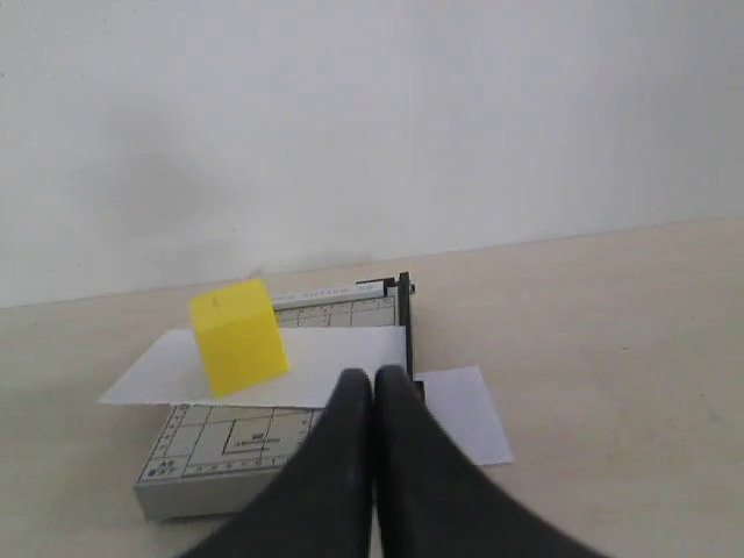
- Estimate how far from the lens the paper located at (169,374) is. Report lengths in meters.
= 0.487
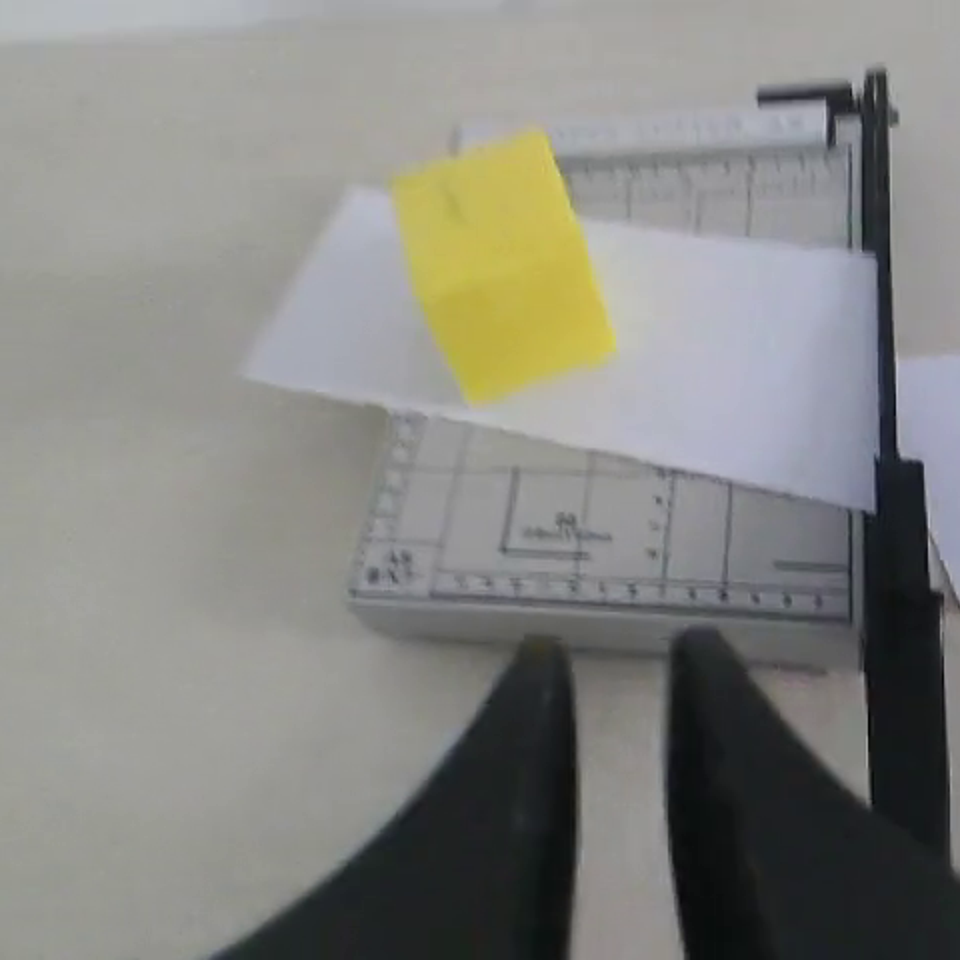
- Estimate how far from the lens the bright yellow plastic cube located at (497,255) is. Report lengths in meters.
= 0.330
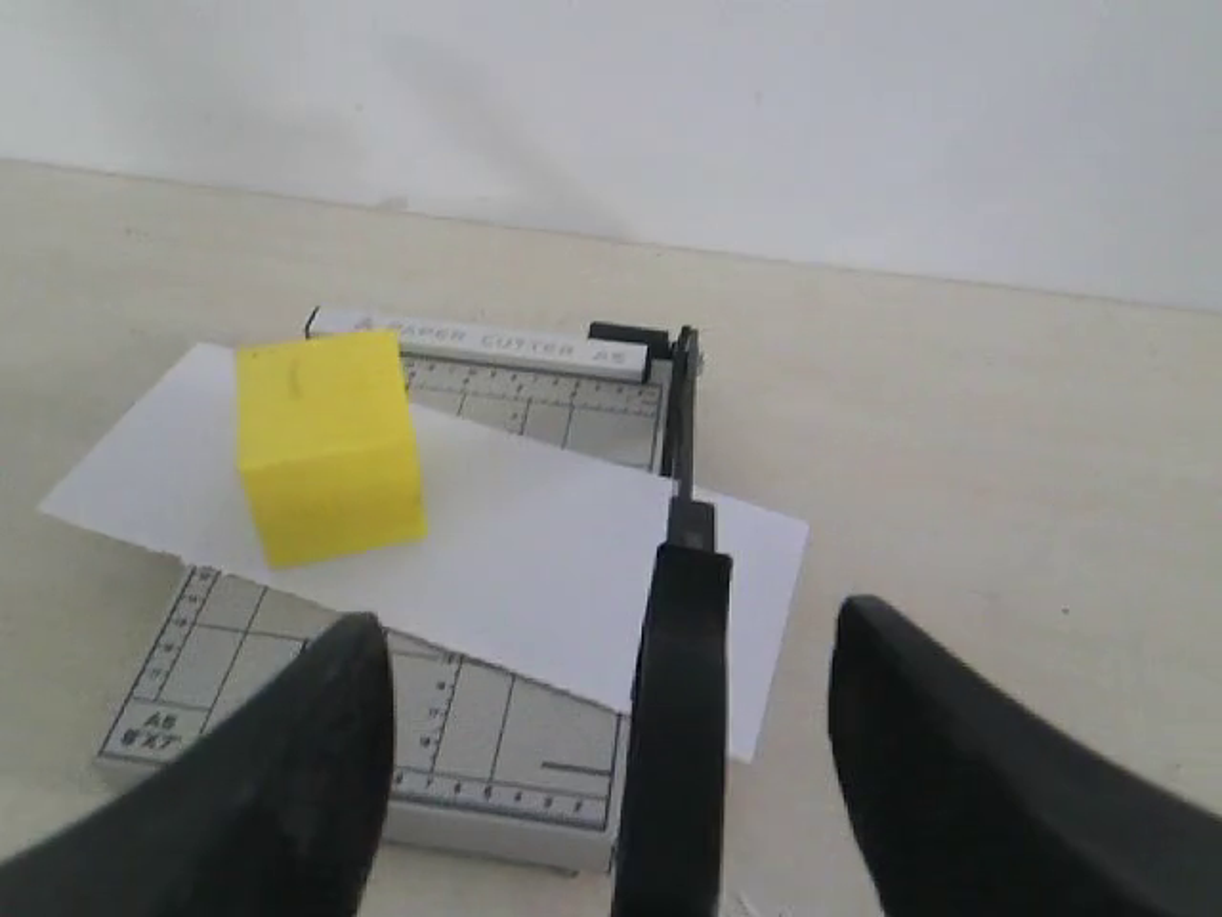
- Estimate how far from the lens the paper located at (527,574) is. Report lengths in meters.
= 0.370
